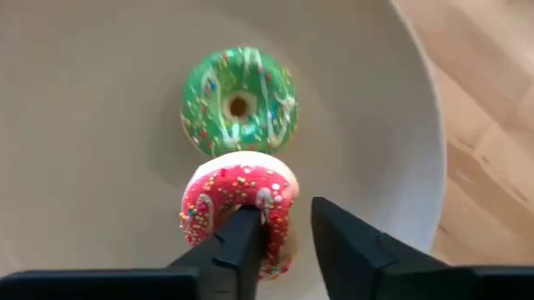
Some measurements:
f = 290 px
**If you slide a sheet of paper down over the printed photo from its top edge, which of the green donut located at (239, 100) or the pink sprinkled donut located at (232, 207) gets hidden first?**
the green donut

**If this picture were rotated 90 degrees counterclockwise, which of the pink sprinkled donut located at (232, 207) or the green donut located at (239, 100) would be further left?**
the green donut

